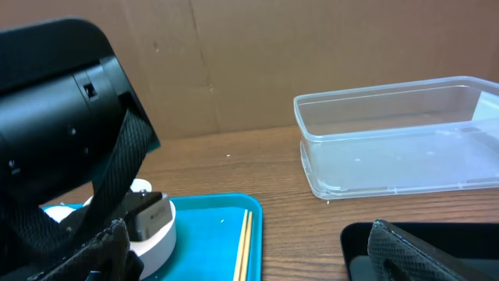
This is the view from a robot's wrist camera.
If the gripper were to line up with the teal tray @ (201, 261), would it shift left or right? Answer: left
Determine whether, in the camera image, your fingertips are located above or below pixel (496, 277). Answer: above
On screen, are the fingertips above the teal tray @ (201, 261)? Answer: yes
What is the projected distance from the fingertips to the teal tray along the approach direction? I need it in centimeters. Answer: 14.4 cm
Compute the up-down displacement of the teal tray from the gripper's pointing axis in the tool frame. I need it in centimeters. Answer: 18.8 cm down
